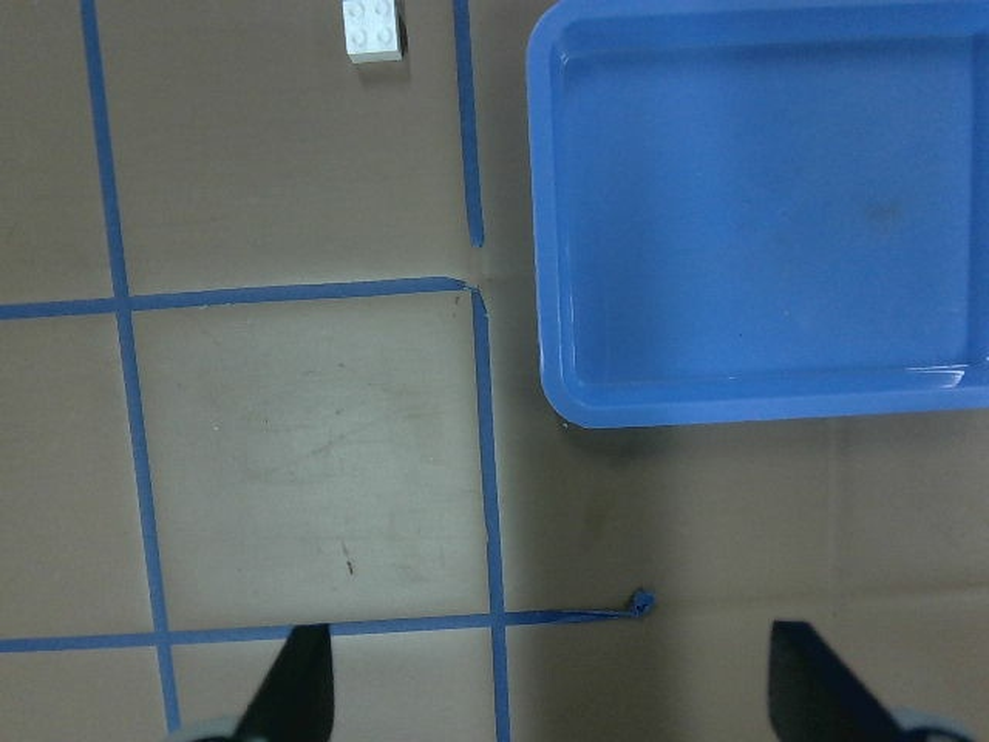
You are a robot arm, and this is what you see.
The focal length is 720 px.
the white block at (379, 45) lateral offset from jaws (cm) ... left: 9
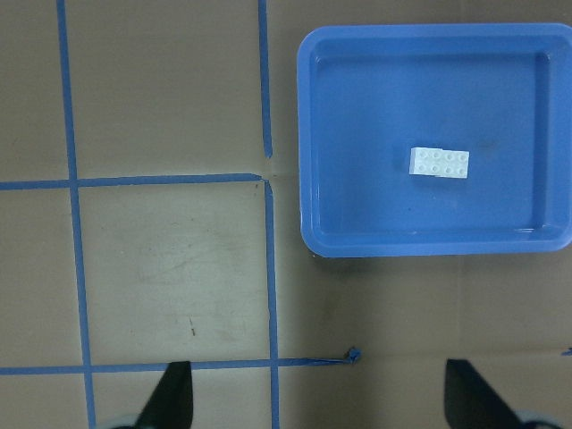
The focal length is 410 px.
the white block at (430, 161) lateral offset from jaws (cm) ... right: 15
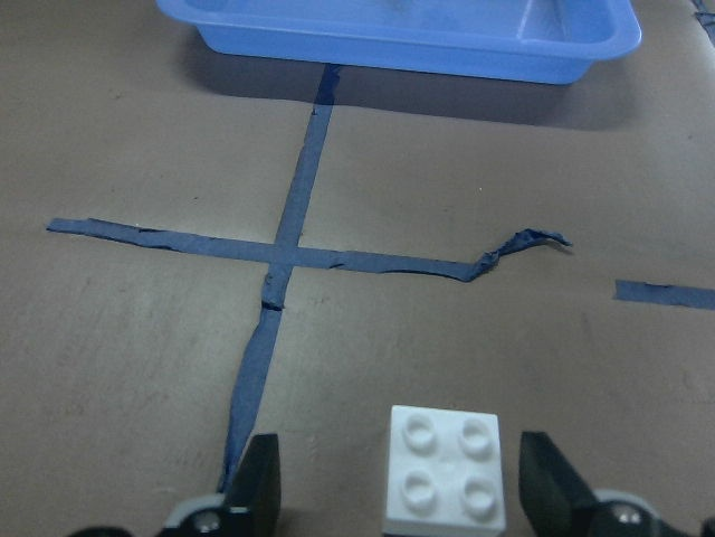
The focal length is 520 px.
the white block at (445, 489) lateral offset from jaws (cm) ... right: 1
